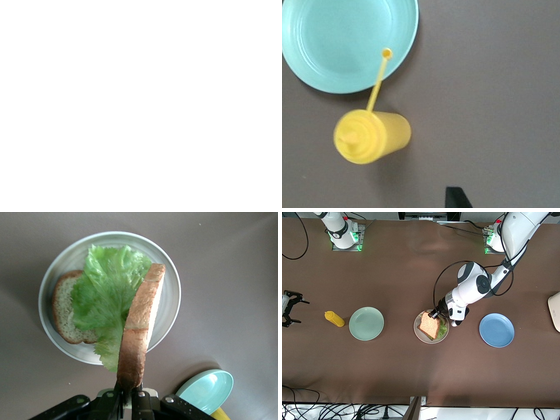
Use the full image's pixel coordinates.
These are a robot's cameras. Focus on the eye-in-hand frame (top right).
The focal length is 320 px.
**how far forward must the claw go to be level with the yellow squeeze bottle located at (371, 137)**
around 10.7cm

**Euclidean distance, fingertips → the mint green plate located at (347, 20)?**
around 31.8cm

